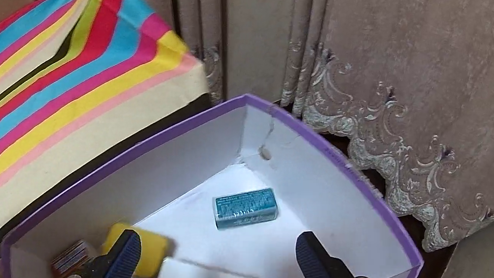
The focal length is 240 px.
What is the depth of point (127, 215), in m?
0.256
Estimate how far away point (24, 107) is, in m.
0.278
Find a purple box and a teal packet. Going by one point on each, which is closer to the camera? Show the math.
Purple box: pixel (388, 211), depth ≈ 15.6 cm
Teal packet: pixel (246, 209), depth ≈ 25.5 cm
Comparison: 15.6 < 25.5
Closer: purple box
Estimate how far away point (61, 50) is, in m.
0.377
